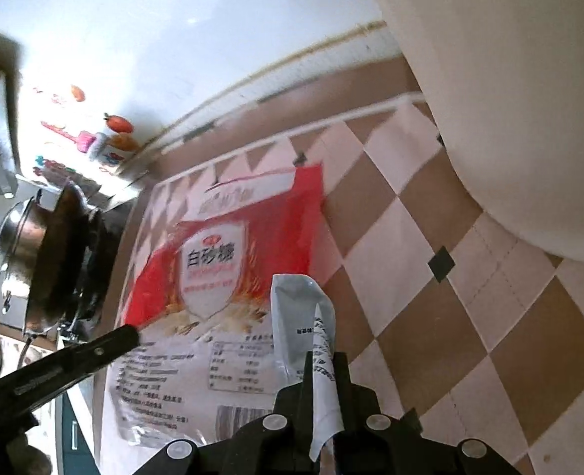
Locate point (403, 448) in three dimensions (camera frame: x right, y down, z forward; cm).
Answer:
(2.7, 5.2, 6.0)

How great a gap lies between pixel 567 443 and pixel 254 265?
0.209 m

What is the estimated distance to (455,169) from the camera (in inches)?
5.60

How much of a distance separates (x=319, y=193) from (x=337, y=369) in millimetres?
131

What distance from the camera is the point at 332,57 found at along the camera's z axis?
21.9 cm

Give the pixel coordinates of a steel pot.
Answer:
(23, 237)

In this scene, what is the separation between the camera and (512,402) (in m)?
0.091

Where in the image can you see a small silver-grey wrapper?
(301, 323)

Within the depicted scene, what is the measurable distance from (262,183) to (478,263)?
6.98 inches

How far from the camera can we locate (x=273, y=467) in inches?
2.41

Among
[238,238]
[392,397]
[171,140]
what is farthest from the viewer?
[171,140]

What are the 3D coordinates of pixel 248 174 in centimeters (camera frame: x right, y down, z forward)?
(-3.9, -5.7, 27.4)

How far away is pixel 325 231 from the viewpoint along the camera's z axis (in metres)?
0.191

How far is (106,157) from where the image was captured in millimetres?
524

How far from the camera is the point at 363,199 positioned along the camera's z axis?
0.182m

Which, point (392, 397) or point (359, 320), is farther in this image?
point (359, 320)

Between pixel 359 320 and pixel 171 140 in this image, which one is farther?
pixel 171 140

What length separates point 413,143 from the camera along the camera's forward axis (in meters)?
0.172

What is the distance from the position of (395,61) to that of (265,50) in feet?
0.357
